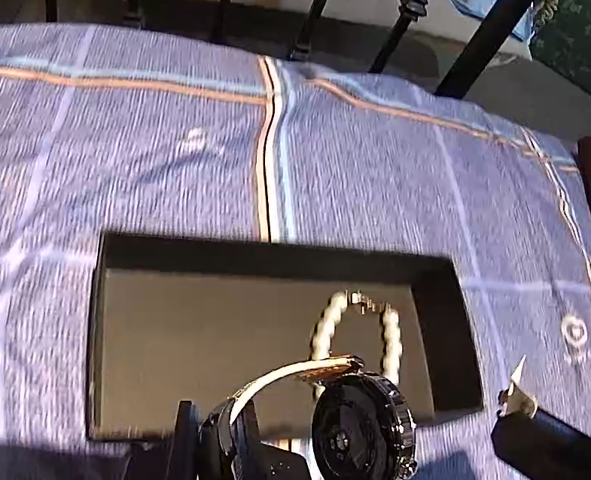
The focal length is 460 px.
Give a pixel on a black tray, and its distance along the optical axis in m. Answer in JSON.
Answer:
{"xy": [265, 257], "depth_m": 0.239}

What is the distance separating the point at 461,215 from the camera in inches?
13.97

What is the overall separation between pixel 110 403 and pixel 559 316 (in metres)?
0.34

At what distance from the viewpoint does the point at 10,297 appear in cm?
19.9

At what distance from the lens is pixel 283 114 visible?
1.049ft

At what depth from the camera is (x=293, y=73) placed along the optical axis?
1.242ft

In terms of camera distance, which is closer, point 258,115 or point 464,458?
point 464,458

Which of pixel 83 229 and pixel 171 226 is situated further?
pixel 171 226

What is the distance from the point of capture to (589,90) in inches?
81.98

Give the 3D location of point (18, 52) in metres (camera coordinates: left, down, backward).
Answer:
(0.201, -0.150, -0.284)

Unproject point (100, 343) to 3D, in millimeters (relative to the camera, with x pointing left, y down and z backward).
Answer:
(94, 50, -206)

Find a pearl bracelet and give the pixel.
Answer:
(321, 328)

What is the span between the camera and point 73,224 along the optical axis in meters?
0.24

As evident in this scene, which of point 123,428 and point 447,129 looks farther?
point 447,129

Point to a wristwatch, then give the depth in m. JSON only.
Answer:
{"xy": [359, 441], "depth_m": 0.126}

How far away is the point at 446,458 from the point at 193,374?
0.16 metres

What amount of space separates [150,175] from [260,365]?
0.430 feet

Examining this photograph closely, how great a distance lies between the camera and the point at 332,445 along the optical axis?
13.3 cm

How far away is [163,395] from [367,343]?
121mm

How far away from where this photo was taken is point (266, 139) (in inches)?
12.38
